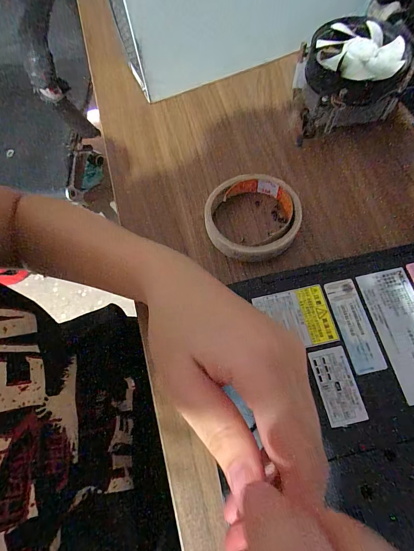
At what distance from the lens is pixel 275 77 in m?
0.368

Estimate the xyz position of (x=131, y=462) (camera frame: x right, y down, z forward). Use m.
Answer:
(-0.085, 0.214, 0.330)

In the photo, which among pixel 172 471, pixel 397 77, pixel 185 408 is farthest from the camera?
pixel 397 77

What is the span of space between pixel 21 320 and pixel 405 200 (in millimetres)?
377

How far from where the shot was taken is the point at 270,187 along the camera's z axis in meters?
0.298

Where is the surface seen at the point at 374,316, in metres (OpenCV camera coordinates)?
(0.127, 0.031, 0.220)

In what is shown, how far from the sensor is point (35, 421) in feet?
0.645

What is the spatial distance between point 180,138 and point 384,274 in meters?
0.255

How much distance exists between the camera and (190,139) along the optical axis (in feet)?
1.116

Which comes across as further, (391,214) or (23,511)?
(391,214)

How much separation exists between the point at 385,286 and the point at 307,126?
18.6cm

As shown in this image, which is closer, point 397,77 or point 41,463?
point 41,463

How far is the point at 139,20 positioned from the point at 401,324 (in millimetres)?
454

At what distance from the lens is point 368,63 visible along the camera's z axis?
283mm

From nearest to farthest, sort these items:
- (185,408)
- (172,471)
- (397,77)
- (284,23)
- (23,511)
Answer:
(185,408), (23,511), (172,471), (397,77), (284,23)

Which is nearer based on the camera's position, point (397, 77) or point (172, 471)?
point (172, 471)

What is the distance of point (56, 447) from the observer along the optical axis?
20.4 cm

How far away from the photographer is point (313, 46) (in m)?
0.301

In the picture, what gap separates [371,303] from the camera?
22.2 cm

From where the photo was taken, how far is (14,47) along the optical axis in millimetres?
480

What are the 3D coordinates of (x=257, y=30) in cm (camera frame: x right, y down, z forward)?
(6.7, -32.0, 39.4)

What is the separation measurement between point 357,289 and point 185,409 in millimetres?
173
